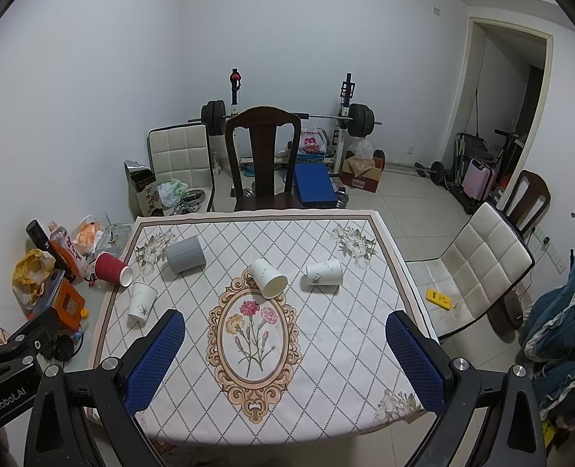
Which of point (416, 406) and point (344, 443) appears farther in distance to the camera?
point (344, 443)

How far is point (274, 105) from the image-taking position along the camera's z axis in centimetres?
207.9

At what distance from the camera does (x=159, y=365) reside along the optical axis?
3.06 inches

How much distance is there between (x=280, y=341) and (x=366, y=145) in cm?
204.4

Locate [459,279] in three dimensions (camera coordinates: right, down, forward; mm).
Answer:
(844, 214, 950)

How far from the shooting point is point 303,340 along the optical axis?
1.682 feet

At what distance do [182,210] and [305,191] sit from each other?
910 millimetres

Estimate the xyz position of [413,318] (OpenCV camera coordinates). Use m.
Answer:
(0.337, 0.223, 0.552)

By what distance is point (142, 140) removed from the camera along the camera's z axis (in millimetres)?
1205

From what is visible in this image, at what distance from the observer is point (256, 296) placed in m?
0.59

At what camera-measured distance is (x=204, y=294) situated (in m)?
0.59

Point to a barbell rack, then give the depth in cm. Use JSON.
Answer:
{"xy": [342, 117], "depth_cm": 196.0}

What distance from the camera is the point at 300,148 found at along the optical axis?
2.08m

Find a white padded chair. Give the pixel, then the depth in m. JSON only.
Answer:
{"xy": [482, 259], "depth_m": 0.830}

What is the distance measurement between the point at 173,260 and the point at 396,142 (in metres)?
2.72

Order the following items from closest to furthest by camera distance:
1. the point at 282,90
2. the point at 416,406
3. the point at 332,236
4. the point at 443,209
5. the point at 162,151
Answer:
the point at 416,406, the point at 332,236, the point at 162,151, the point at 282,90, the point at 443,209

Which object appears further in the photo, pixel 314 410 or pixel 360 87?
pixel 360 87

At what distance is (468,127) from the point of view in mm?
2269

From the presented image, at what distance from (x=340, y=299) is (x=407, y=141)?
2.62m
